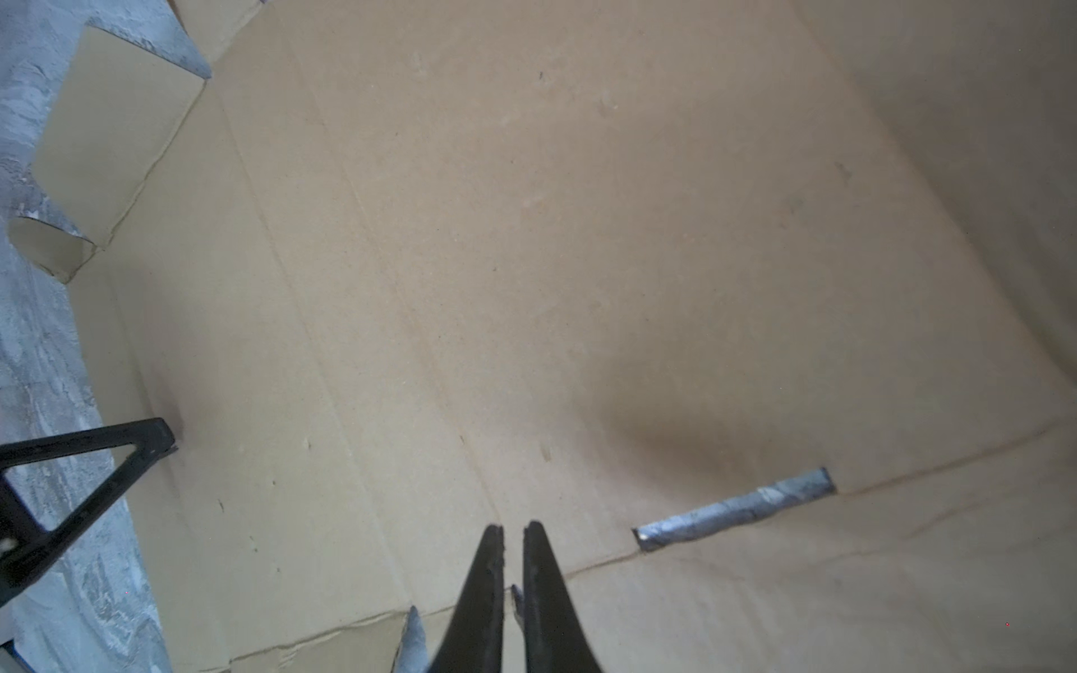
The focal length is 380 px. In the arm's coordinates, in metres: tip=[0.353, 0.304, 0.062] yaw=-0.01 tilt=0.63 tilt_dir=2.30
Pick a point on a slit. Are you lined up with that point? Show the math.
Slit: pixel (733, 509)
Going straight down, the gripper lands at: (562, 478)
Gap right in the picture ≈ 0.053 m
Gap up in the picture ≈ 0.000 m
Picture right, in the arm's axes = (cos(yaw), sin(yaw)) = (cos(-0.01), sin(-0.01)) = (1.000, -0.010)
Picture up, in the arm's axes = (-sin(yaw), cos(yaw)) = (0.010, 1.000)
Move = gap right × picture right + gap up × picture up = 0.053 × (1.000, -0.010) + 0.000 × (0.010, 1.000) = (0.053, -0.001) m
Goal = tip + move = (0.353, 0.304) + (0.053, -0.001) = (0.406, 0.303) m
Length of the move = √(0.053² + (-0.001)²) = 0.053 m
Lined up (within 0.02 m)? 0.053 ≥ 0.02, so no
